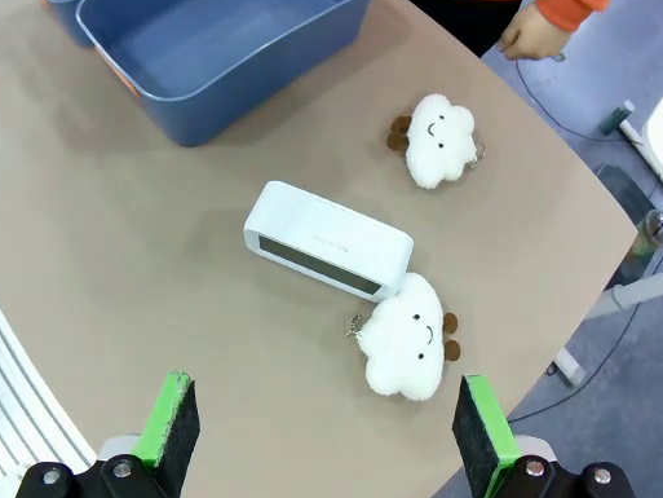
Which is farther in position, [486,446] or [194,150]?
[194,150]

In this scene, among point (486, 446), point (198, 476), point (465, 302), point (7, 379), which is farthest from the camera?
point (7, 379)

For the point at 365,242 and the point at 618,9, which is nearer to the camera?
the point at 365,242

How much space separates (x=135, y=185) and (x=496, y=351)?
390mm

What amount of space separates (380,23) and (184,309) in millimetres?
402

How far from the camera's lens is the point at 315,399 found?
1.305ft

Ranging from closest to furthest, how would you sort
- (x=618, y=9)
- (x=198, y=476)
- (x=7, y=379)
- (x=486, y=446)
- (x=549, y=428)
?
(x=486, y=446), (x=198, y=476), (x=7, y=379), (x=549, y=428), (x=618, y=9)

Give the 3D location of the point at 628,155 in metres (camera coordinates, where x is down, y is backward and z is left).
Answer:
(-0.375, -1.586, -1.186)

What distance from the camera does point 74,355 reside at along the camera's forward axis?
38.1 centimetres

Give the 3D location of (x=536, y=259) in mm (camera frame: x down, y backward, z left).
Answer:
(10, -462, -216)

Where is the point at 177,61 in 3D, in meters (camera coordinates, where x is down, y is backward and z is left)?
(-0.207, -0.469, 0.167)

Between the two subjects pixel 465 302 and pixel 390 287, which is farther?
pixel 465 302

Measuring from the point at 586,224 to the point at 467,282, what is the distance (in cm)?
17.5

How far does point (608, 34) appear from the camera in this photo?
180.3 centimetres

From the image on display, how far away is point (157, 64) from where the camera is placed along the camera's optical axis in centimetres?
46.6

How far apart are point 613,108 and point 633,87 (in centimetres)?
23.8

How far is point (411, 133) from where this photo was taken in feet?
1.491

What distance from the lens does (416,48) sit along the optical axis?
523mm

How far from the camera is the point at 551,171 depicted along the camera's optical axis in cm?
49.6

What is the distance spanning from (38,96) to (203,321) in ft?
1.105

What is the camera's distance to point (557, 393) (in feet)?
4.298

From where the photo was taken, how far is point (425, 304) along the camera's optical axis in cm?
39.3

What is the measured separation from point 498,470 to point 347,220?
291mm
